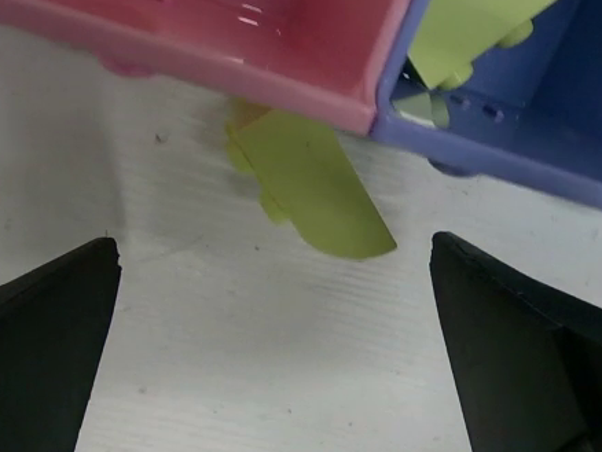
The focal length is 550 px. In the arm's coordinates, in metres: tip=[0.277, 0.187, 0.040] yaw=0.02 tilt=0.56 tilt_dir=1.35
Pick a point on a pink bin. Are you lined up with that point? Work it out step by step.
Pink bin: at (276, 3)
Spot straight below the gripper: (267, 225)
Error right in the image ≈ 0.003 m
Error up in the image ≈ 0.064 m
Image right, in the arm's axes = (cos(yaw), sin(yaw)) = (cos(0.02), sin(0.02)) = (1.000, 0.020)
Image up, in the arm's axes = (-sin(yaw), cos(yaw)) = (-0.020, 1.000)
Move = error right × image right + error up × image up = 0.003 × (1.000, 0.020) + 0.064 × (-0.020, 1.000) = (0.002, 0.064) m
Target = tip + move = (0.277, 0.187) + (0.002, 0.064) = (0.279, 0.251) m
Length of the move = √(0.002² + 0.064²) = 0.064 m
Lined up (within 0.02 m)? 0.064 ≥ 0.02, so no
